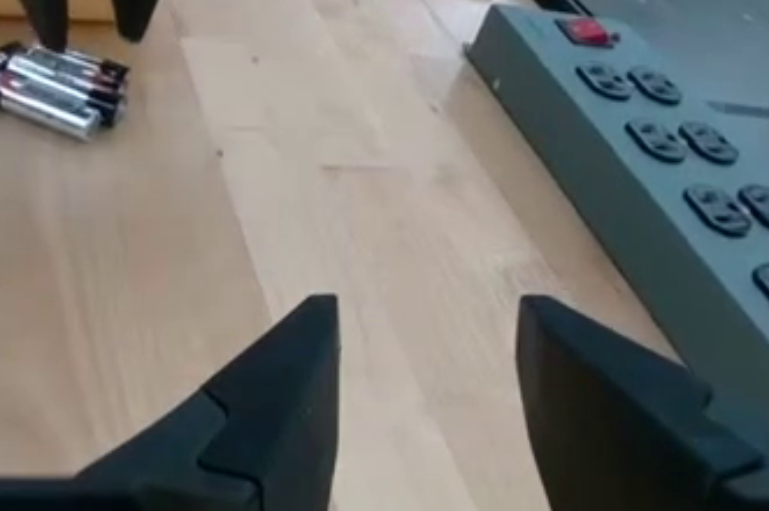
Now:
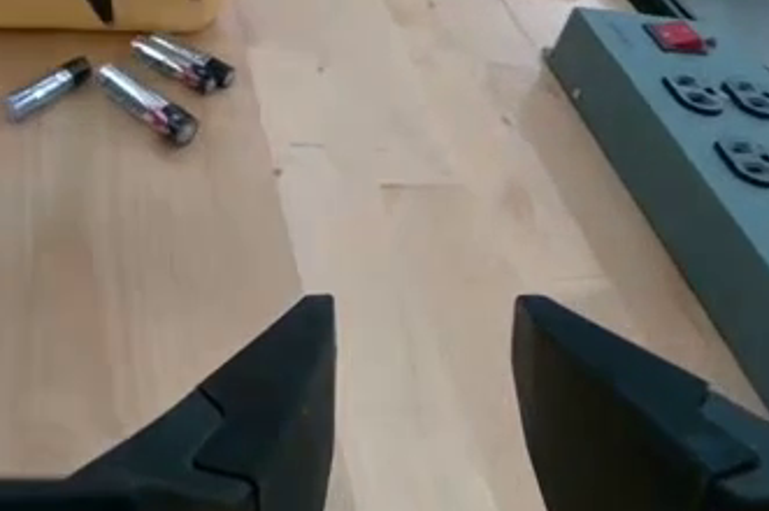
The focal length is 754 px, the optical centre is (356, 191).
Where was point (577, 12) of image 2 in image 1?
[495, 8]
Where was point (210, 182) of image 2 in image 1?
[154, 163]
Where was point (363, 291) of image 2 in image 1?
[313, 263]
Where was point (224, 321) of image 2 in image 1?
[177, 293]
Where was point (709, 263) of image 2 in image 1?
[626, 233]
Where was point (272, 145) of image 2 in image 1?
[213, 129]
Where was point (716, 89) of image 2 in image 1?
[623, 78]
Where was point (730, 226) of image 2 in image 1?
[644, 197]
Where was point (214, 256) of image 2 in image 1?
[164, 232]
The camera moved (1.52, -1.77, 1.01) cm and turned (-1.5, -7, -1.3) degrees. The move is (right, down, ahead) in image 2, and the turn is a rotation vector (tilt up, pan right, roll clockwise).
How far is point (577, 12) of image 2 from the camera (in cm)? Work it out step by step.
In image 1: (495, 8)
Lens distortion: small
Corrected for the turn = (495, 8) rotated by (1.5, 7, 1.3) degrees = (599, -15)
Parallax in y = -15 − 12 = -27 px
Pixels from centre = -15 − 191 = -206 px
Depth = (focal length × move down − pixels from centre × move ahead) ÷ parallax = (754 × (-1.77) − (-206) × 1.01) ÷ (-27) = (-1334.58 − (-208.06)) ÷ (-27) = -1126.52 ÷ (-27) = 41.7 cm
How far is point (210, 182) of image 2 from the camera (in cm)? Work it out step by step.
In image 1: (154, 163)
Lens distortion: small
Corrected for the turn = (154, 163) rotated by (1.5, 7, 1.3) degrees = (251, 141)
Parallax in x = 251 − 210 = 41 px
Pixels from centre = 251 − 356 = -105 px
Depth = (focal length × move right − pixels from centre × move ahead) ÷ parallax = (754 × 1.52 − (-105) × 1.01) ÷ 41 = (1146.08 − (-106.05)) ÷ 41 = 1252.13 ÷ 41 = 30.5 cm
